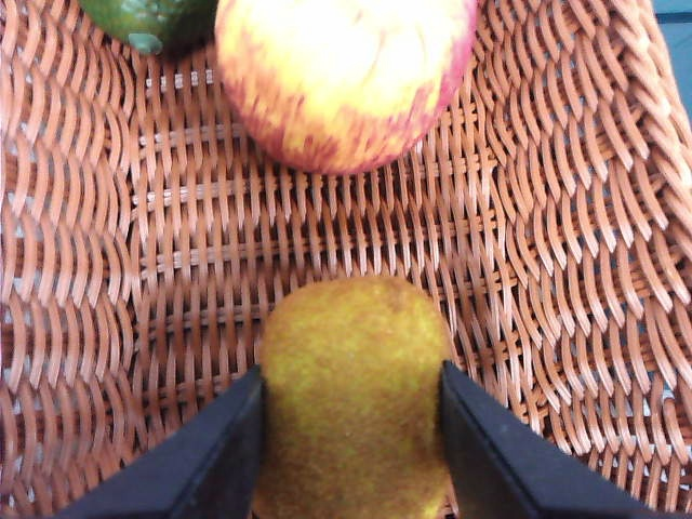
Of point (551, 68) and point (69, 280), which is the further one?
point (551, 68)

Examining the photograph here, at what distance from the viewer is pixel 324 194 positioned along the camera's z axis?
0.571 feet

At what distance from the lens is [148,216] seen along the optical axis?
6.47 inches

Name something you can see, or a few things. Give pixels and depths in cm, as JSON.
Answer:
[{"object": "brown oval fruit", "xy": [353, 401], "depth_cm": 10.8}, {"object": "green fruit", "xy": [150, 16], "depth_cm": 14.7}, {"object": "red-and-yellow apple", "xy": [346, 77], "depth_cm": 11.7}, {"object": "wicker basket", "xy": [562, 271], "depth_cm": 15.8}]

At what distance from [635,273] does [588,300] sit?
0.63 inches

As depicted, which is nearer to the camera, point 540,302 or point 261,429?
point 261,429

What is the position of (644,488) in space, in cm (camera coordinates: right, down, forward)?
(8.1, 6.3, 13.6)

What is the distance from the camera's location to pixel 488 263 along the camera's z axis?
0.174 m

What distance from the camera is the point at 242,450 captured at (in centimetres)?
9.7

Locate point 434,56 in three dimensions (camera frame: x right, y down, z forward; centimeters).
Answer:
(2.0, -5.0, 12.1)

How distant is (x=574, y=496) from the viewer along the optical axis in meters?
0.069

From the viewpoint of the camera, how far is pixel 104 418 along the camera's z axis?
0.138 m

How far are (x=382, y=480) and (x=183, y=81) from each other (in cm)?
14.7

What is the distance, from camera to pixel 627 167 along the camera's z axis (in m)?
0.141

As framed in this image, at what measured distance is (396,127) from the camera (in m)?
0.130

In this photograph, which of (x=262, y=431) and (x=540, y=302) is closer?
(x=262, y=431)

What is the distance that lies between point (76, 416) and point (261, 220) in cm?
7.9

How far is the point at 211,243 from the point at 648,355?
136 mm
